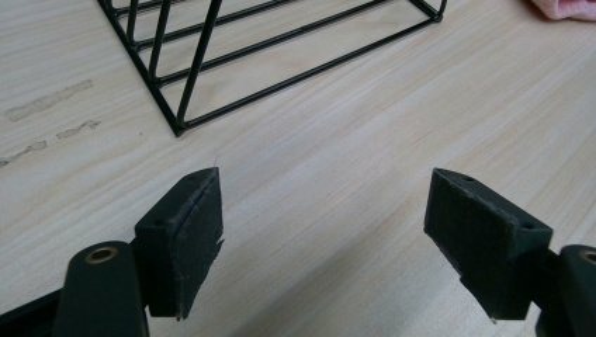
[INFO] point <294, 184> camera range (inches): 5.7
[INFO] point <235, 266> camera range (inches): 4.9
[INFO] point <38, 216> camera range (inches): 4.9
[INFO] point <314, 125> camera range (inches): 6.3
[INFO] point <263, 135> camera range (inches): 6.1
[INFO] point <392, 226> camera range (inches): 5.5
